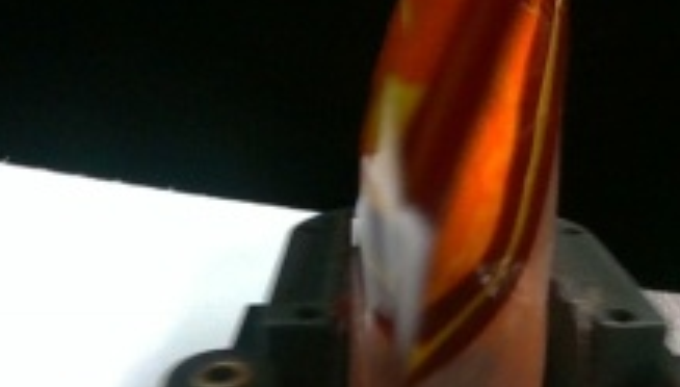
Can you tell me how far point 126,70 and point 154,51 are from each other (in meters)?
0.055

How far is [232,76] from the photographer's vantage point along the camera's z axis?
0.941 meters

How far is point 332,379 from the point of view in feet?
0.281

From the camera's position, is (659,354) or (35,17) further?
(35,17)

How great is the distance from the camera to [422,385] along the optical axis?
7.8 cm

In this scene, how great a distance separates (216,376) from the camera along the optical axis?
0.078 m

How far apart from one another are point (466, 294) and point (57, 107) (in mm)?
1061

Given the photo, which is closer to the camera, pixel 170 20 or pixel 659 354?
pixel 659 354

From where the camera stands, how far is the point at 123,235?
0.323 metres

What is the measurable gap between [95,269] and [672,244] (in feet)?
3.479

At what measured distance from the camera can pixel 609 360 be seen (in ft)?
0.263

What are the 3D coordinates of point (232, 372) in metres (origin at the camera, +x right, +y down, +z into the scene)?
(-0.012, 0.021, 0.077)

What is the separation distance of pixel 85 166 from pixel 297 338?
106.1 cm

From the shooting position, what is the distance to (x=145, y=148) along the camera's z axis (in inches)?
40.48

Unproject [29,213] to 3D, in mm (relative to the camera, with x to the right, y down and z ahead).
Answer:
(-147, 10, 329)

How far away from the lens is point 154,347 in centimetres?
25.9

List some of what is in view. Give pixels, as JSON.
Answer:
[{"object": "orange snack bag", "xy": [475, 185]}]

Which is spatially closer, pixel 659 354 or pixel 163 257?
pixel 659 354
